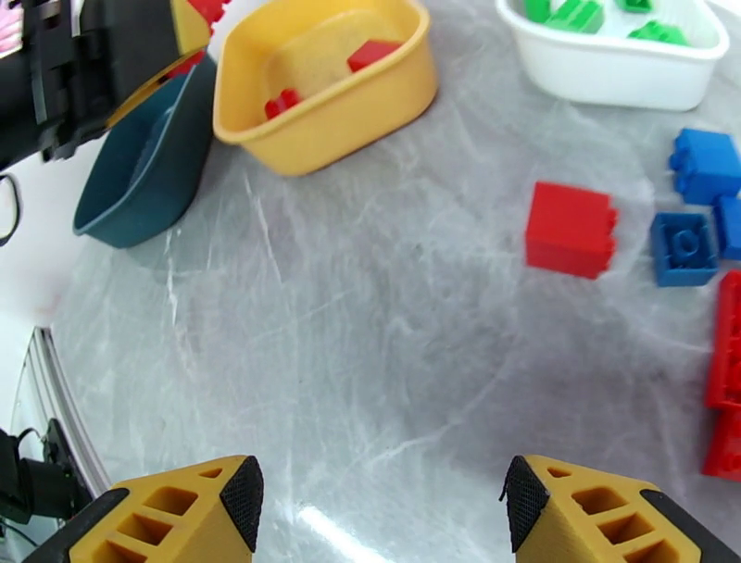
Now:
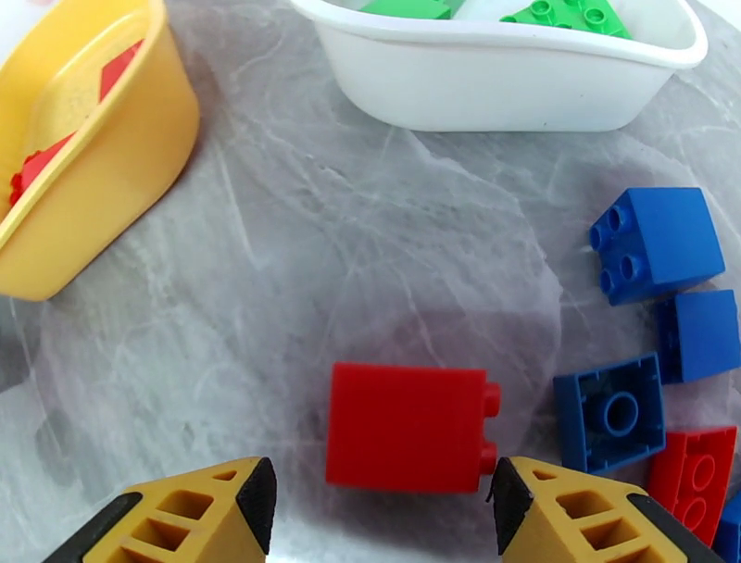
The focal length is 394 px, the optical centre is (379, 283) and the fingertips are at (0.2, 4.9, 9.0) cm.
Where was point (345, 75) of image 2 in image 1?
[532, 65]
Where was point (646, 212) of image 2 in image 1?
[694, 140]
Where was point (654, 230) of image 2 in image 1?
[698, 148]
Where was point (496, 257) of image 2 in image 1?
[616, 169]
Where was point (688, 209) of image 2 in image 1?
[721, 145]
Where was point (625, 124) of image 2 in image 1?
[694, 107]
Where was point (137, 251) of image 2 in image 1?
[389, 150]
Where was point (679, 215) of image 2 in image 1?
[716, 146]
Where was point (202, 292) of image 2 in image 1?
[440, 171]
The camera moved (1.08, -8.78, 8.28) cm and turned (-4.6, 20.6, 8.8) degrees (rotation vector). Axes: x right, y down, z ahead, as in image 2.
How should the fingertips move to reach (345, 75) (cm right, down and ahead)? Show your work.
Match in image 1: (532, 65)
Lens distortion: too large to triangulate
Depth ≈ 12.4 cm
Right of the camera ≈ -1.2 cm
Down from the camera ≈ -7.4 cm
Offset = (right, down, depth) - fingertips = (-1.2, -7.4, 12.4) - (0.2, 4.9, 9.0) = (-1.4, -12.3, 3.4) cm
Between the fingers? no
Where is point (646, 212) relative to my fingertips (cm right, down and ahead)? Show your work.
Match in image 1: (694, 140)
Lens distortion: too large to triangulate
Depth ≈ 9.8 cm
Right of the camera ≈ 8.3 cm
Down from the camera ≈ -2.2 cm
Offset = (right, down, depth) - fingertips = (8.3, -2.2, 9.8) - (0.2, 4.9, 9.0) = (8.1, -7.1, 0.8) cm
Between the fingers? no
